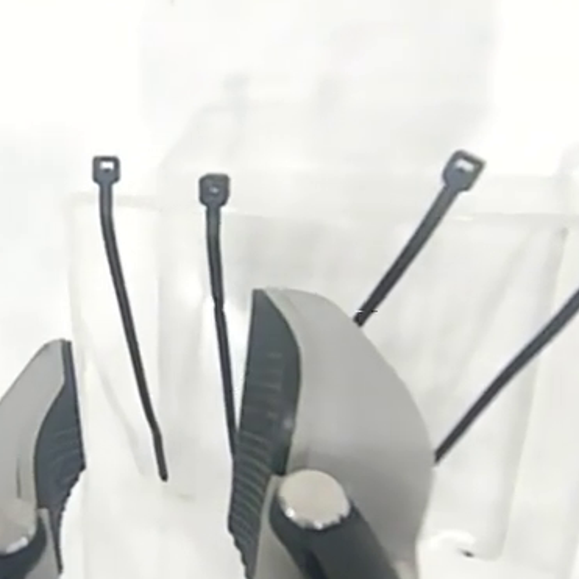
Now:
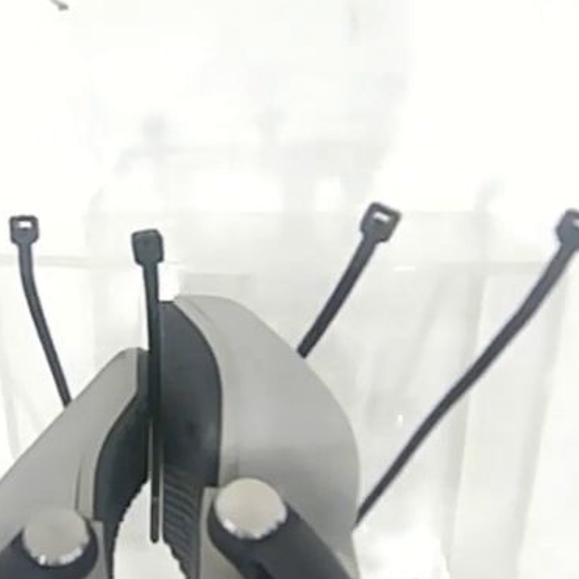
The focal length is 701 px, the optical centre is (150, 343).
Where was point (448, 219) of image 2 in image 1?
[530, 183]
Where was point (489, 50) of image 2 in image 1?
out of view
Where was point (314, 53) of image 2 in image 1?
[409, 13]
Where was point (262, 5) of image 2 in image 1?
out of view
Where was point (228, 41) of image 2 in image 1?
out of view
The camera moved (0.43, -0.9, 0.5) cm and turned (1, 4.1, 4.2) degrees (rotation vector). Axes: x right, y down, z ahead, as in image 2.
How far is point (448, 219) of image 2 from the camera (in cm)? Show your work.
Match in image 1: (530, 183)
Lens distortion: small
Corrected for the turn = (530, 183) rotated by (-1, -4.1, -4.2) degrees = (454, 177)
Shift in y = 177 - 219 = -42 px
Pixels from centre = 177 - 343 = -166 px
Depth = (focal length * move down - pixels from centre * move ahead) / shift = (701 * (-0.9) - (-166) * 0.5) / (-42) = (-630.9 - (-83)) / (-42) = -547.9 / (-42) = 13.0 cm
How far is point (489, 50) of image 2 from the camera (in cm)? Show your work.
Match in image 1: out of view, so can't triangulate
Estimated depth ≈ 12.8 cm
